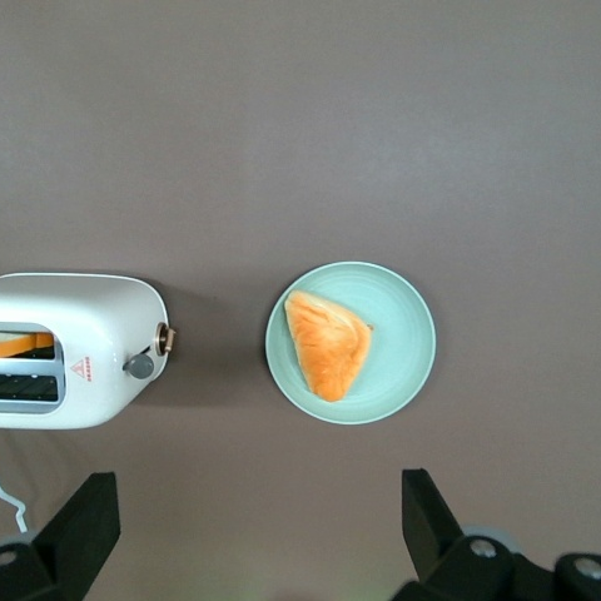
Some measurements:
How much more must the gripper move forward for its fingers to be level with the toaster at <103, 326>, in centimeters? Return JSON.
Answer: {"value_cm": 28.7}
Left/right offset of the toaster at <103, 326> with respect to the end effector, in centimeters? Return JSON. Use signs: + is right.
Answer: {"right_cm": -16.7}
